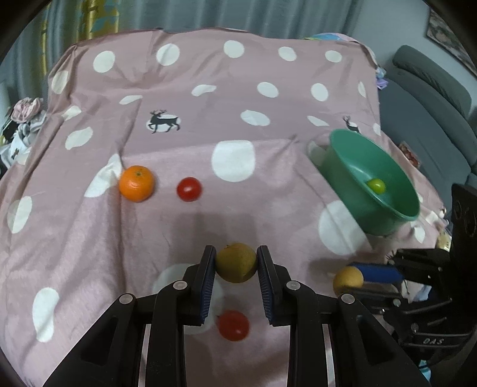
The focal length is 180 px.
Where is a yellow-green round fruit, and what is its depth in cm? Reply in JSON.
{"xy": [236, 265], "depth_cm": 10.3}
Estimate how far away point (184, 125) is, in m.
0.313
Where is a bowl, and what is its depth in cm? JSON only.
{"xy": [343, 167], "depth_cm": 20.6}
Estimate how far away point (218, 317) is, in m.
0.145
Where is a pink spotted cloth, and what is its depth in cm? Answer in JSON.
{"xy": [89, 238], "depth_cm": 14.1}
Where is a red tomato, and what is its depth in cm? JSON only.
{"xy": [188, 189], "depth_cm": 20.7}
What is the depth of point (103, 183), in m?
0.172
